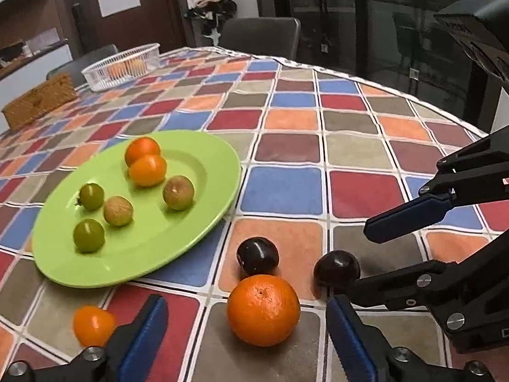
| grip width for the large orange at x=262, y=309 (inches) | 1.5 |
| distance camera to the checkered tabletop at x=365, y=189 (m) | 0.237 |
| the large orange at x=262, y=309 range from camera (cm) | 13.6 |
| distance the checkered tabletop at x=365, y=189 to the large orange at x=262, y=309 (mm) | 159 |
